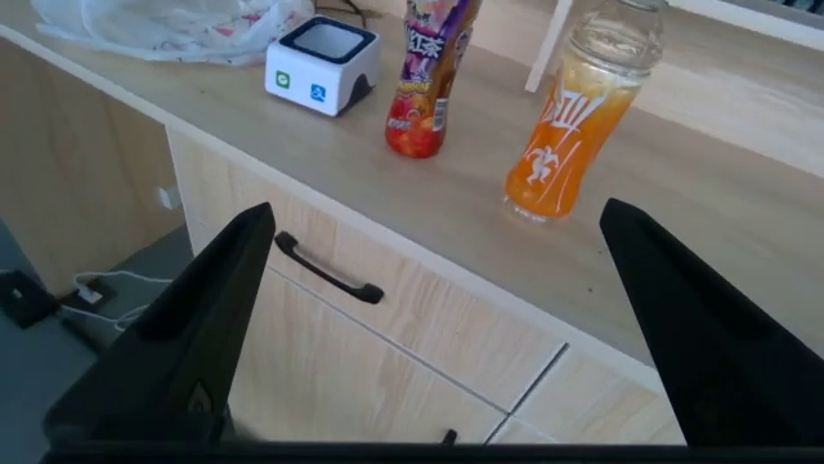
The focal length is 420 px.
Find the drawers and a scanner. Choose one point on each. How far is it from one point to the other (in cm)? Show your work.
Drawers: at (385, 361), depth ≈ 49.9 cm
Scanner: at (322, 65), depth ≈ 45.5 cm
Offset across the image ≈ 33.9 cm
Depth offset = 49.9 - 45.5 = 4.4 cm
Straight-line distance = √(offset across the image² + depth offset²) = √(33.9² + 4.4²) = 34.2 cm
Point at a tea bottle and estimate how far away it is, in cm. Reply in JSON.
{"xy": [422, 77], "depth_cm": 39.0}
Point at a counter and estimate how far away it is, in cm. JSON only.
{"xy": [734, 154], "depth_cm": 60.8}
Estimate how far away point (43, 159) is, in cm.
107.3
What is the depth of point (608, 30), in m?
0.300
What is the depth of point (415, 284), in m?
0.386
